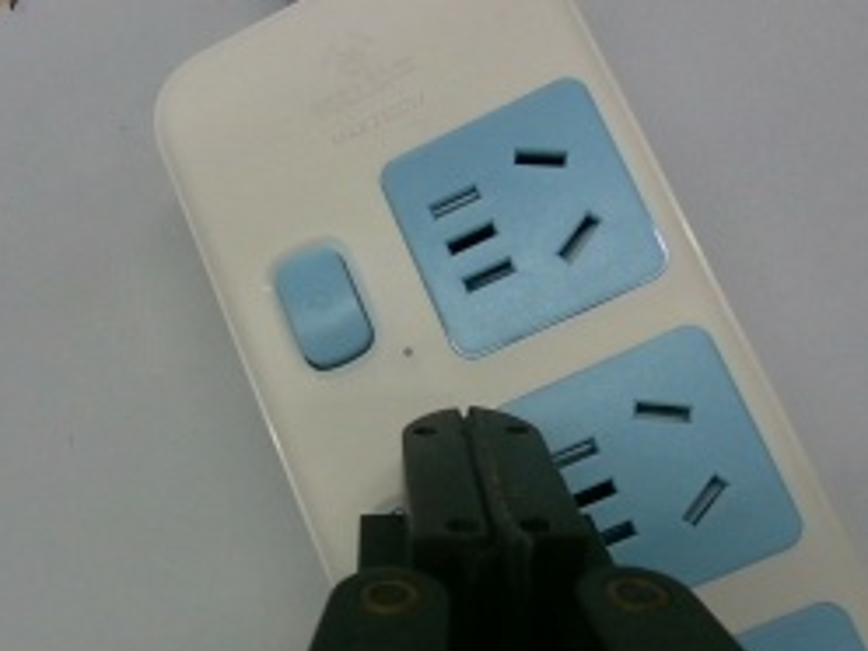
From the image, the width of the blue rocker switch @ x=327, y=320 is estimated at 1.1 centimetres.
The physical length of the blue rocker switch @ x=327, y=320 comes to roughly 1.8 centimetres.
